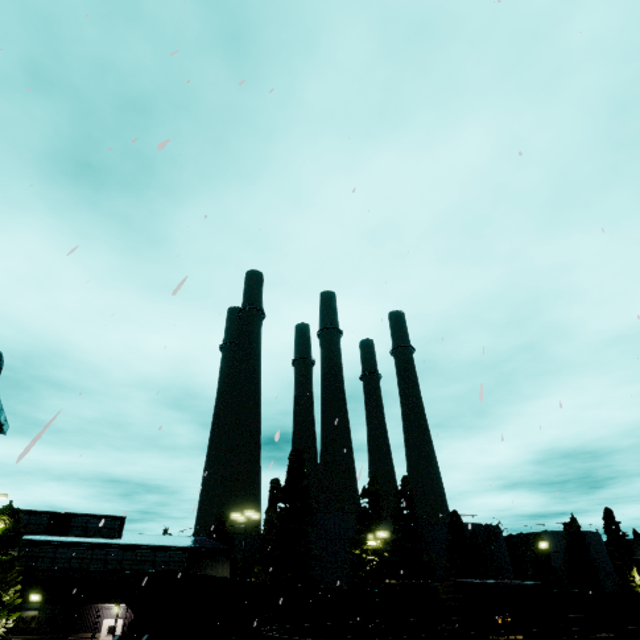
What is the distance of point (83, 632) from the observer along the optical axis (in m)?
32.6

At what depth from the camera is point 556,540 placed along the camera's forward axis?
71.0m

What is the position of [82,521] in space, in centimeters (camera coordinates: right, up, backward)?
(-2173, -1839, -3727)

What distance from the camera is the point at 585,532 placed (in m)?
72.1

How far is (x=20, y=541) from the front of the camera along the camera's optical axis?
2993 centimetres

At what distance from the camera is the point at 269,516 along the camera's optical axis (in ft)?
165

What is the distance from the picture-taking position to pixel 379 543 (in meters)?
47.7

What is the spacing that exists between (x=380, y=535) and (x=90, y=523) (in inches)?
1160

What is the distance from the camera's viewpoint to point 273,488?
54.6m

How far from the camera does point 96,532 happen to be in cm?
3734

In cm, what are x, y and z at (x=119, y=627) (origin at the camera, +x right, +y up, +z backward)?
(-1660, -2528, -3380)

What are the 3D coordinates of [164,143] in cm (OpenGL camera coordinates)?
(-84, 94, -221)

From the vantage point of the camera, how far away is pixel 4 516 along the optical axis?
29772 millimetres
